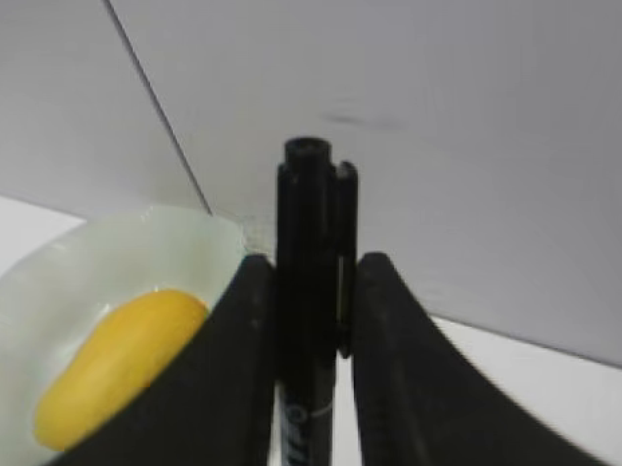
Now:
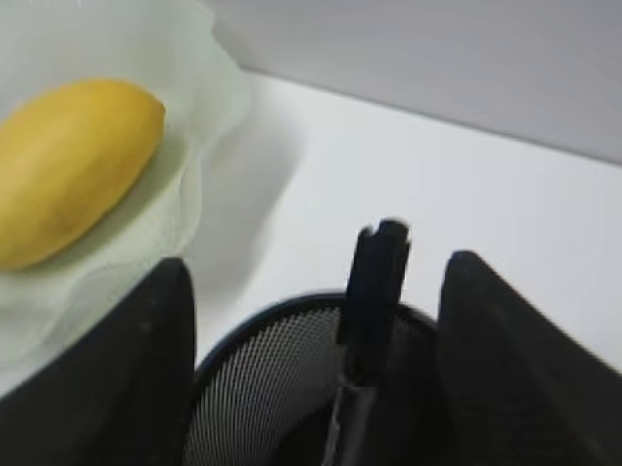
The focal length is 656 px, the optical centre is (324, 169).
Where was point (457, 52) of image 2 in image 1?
[421, 266]
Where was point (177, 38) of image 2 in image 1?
[217, 252]
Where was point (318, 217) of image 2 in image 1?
hidden
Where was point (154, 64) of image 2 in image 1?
[199, 271]
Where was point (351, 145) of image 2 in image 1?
hidden
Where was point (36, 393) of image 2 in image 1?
on the gripper
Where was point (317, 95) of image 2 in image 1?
hidden
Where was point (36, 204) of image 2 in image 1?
[120, 396]
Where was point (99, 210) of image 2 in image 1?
hidden
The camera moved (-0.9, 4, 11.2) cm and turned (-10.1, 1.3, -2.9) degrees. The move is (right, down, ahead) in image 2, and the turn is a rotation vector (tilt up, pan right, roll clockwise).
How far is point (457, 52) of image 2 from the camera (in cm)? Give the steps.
Match in image 1: (421, 266)
Lens distortion: small
Without the rotation = (421, 266) rotated by (10.1, -1.3, 2.9) degrees = (403, 154)
Parallax in y = 154 - 52 = 102 px
Pixels from centre = 154 - 169 = -15 px
Depth = (focal length * move down - pixels from centre * move ahead) / parallax = (656 * 4 - (-15) * 11.2) / 102 = (2624 - (-168)) / 102 = 2792 / 102 = 27.4 cm
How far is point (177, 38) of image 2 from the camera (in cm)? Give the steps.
Match in image 1: (217, 252)
Lens distortion: small
Without the rotation = (217, 252) rotated by (10.1, -1.3, 2.9) degrees = (201, 130)
Parallax in y = 130 - 38 = 92 px
Pixels from centre = 130 - 169 = -39 px
Depth = (focal length * move down - pixels from centre * move ahead) / parallax = (656 * 4 - (-39) * 11.2) / 92 = (2624 - (-436.8)) / 92 = 3060.8 / 92 = 33.3 cm
